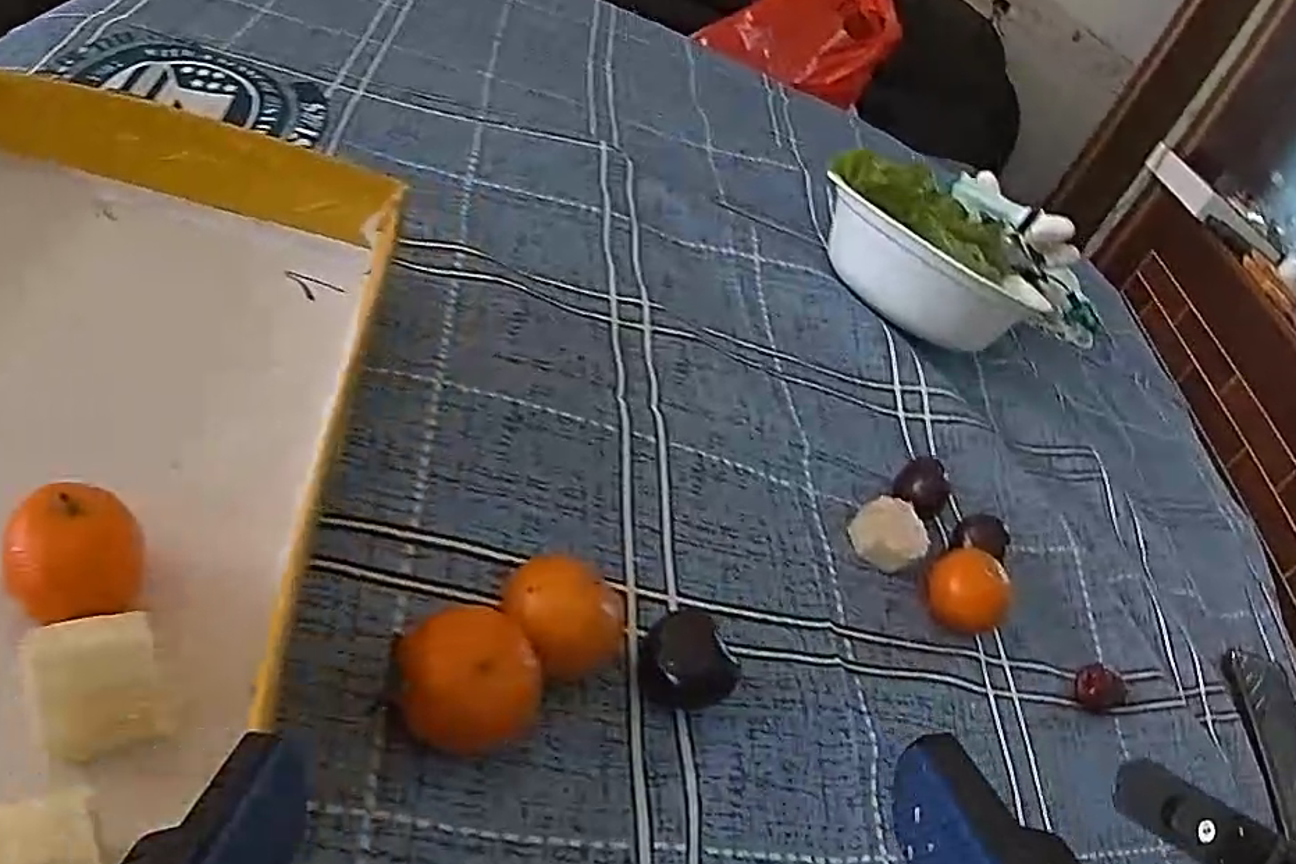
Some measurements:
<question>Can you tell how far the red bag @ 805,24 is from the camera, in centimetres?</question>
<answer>Looks like 103.6cm.</answer>
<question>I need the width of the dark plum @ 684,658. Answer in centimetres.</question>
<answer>Around 2.6cm across.</answer>
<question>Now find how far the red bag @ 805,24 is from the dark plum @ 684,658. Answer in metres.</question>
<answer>Somewhere around 1.103m.</answer>
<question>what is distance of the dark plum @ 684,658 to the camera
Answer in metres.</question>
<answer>0.240m from the camera.</answer>
